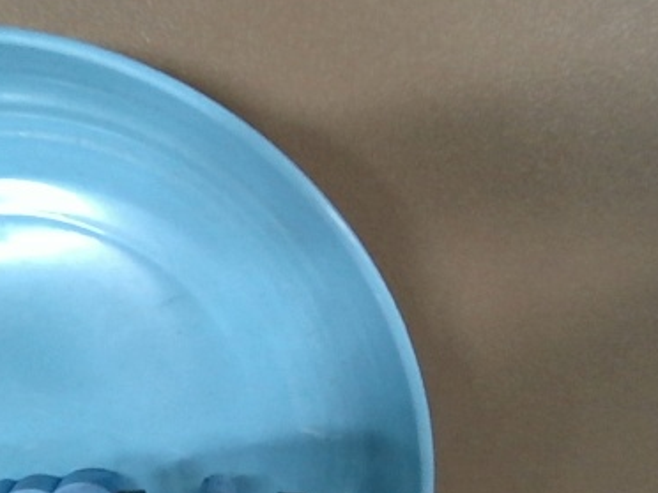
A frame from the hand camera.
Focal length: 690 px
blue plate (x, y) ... (34,221)
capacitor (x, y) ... Can't see any capacitor.
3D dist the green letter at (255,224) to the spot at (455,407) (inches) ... No green letter in view.
